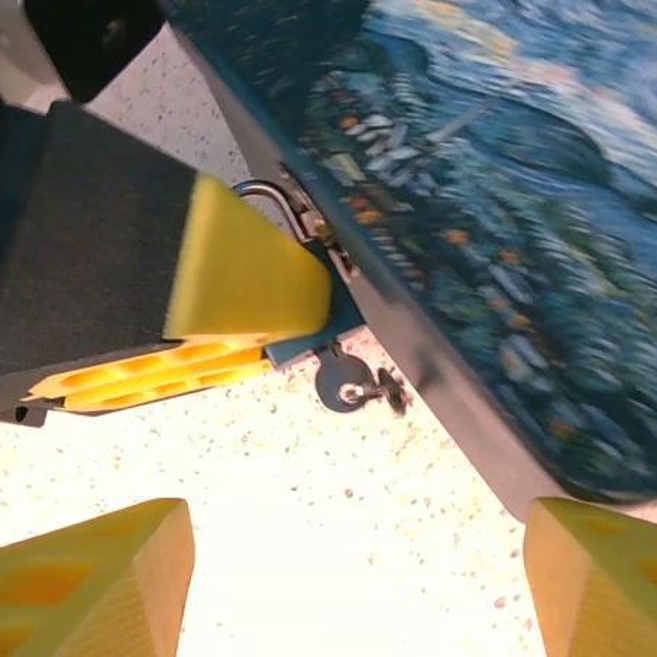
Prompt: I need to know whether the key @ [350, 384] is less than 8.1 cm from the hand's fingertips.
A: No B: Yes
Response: B

